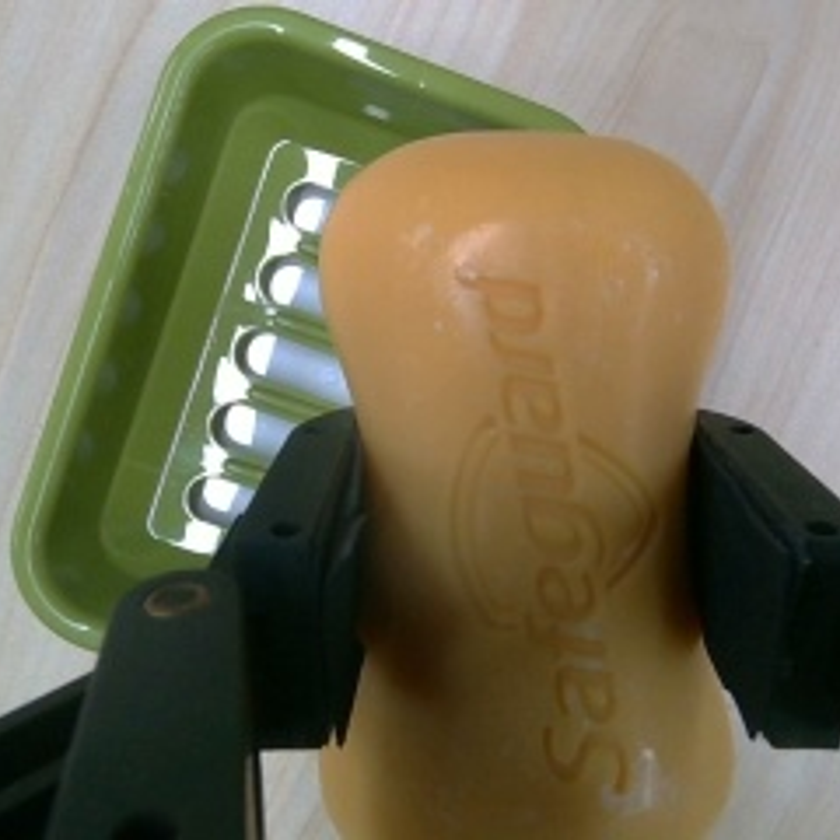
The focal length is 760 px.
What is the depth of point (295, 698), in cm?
7.4
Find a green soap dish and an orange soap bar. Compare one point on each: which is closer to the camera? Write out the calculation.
Green soap dish: pixel (204, 369), depth ~ 17.1 cm
Orange soap bar: pixel (523, 257), depth ~ 7.8 cm
Comparison: 7.8 < 17.1
Answer: orange soap bar
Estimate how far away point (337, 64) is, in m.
0.150
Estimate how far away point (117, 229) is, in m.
0.143
